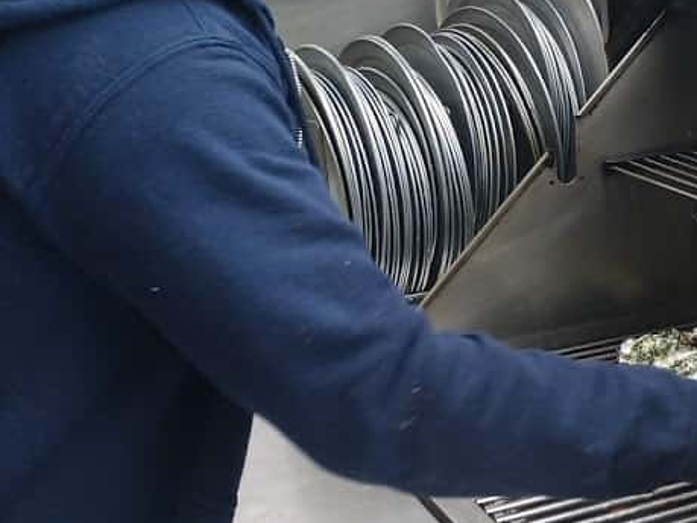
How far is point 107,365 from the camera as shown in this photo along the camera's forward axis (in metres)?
0.84

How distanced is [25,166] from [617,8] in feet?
2.90

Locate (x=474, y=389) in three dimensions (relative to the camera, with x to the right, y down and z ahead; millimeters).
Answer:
(74, 75, 740)

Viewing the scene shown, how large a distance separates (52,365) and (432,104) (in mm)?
976

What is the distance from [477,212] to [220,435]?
90 cm

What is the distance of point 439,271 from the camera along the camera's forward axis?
5.82ft

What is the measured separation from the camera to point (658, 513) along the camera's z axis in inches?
44.6

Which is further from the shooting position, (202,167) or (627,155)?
(627,155)

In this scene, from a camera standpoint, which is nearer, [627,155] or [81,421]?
[81,421]

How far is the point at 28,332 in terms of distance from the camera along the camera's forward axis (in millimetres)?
815

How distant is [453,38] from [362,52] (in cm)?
22

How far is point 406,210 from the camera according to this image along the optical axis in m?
1.68

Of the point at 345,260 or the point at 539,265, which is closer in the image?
the point at 345,260

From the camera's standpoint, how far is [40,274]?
802 mm

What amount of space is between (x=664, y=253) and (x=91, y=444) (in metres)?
0.84

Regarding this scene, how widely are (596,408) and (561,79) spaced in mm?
1001

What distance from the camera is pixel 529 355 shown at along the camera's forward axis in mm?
776

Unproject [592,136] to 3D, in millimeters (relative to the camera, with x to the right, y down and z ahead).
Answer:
(279, -143, 1413)

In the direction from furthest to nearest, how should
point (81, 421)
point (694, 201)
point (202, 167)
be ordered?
1. point (694, 201)
2. point (81, 421)
3. point (202, 167)

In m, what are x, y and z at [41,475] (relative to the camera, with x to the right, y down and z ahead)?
(-0.20, 0.14, 0.84)

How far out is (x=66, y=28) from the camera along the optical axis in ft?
2.44

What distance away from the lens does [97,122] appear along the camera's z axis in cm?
72

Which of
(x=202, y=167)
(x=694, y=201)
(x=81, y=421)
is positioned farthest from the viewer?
(x=694, y=201)
